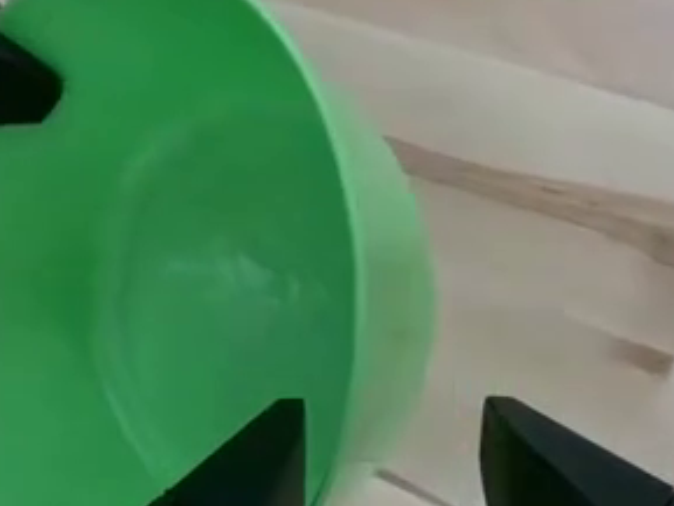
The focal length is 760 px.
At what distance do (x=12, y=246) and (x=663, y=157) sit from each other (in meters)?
0.23

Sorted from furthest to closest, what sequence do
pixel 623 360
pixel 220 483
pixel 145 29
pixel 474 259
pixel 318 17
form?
pixel 318 17
pixel 474 259
pixel 623 360
pixel 145 29
pixel 220 483

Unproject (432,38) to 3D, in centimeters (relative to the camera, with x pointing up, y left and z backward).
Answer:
(9.0, -4.0, -32.9)

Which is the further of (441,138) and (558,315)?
(441,138)

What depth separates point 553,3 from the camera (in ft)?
1.04

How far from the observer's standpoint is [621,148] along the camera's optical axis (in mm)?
297

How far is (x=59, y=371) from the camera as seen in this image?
0.18m

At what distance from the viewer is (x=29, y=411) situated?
0.18 meters

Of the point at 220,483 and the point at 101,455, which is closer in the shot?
the point at 220,483

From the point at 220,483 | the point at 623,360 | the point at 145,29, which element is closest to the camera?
the point at 220,483

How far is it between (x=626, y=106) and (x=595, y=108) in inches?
0.44

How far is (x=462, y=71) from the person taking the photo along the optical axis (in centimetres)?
32.2

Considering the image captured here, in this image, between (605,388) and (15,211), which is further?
(605,388)

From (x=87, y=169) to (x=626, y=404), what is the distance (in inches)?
8.14

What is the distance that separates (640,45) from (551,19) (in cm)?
3.6

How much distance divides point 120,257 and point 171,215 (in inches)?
0.69

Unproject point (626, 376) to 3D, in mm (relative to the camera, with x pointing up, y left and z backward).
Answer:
(-46, -108, -281)

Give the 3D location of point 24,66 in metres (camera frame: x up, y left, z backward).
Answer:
(0.037, 0.062, -0.154)

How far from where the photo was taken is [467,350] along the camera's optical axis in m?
0.30

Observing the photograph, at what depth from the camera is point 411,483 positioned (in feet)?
0.97

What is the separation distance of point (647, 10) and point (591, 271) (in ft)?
0.34

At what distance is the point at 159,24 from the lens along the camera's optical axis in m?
0.16

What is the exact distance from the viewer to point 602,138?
11.80 inches
